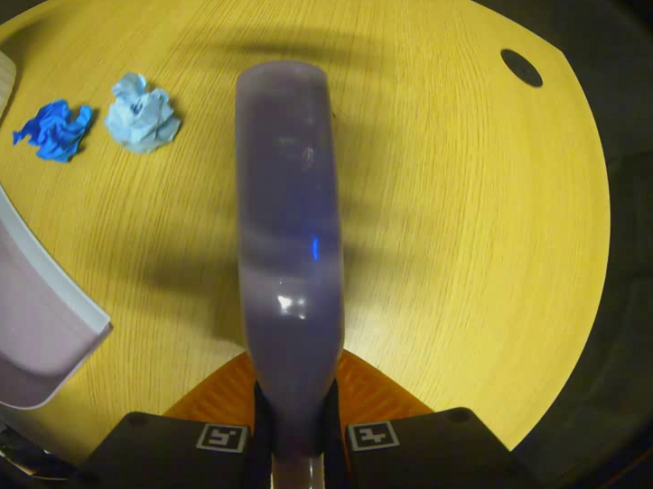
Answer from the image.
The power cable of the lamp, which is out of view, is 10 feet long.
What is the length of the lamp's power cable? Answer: The lamp's power cable is 10 feet long.
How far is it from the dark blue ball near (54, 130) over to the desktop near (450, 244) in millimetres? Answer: 278 mm
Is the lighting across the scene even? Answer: No, the lighting is uneven, with shadows on the table and dark surroundings.
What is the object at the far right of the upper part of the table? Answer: It is a dark oval that looks like a hole or a cable grommet in the tabletop.
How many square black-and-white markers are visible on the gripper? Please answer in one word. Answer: Two
